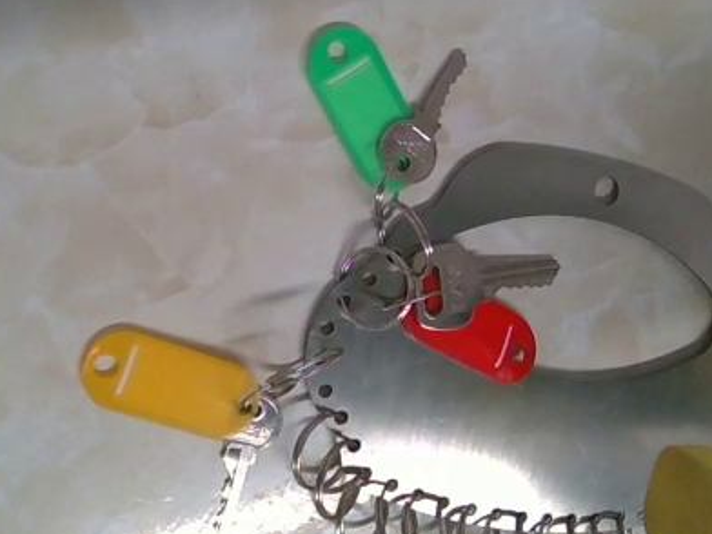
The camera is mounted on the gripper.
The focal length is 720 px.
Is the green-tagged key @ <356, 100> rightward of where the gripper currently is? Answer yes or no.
yes
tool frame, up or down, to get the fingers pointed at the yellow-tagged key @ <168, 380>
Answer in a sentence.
For pointing at the yellow-tagged key @ <168, 380>, the required vertical shift in the tool frame is down.
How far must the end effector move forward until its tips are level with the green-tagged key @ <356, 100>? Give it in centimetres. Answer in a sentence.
Moving straight along its axis, the tool tip reaches the level of the green-tagged key @ <356, 100> after 12.3 centimetres.
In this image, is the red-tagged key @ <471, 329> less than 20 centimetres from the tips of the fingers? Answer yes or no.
yes
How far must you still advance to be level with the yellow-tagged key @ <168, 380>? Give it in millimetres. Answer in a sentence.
Depth-wise, along the approach, the yellow-tagged key @ <168, 380> lies in front of the fingers by 84 millimetres.
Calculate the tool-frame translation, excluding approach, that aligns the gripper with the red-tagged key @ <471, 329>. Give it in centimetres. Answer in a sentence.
In the gripper's own frame, pointing the fingers straight at the red-tagged key @ <471, 329> calls for a shift of 5.4 centimetres to the right and 5.2 centimetres down.
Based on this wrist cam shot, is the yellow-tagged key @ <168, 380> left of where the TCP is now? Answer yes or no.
yes
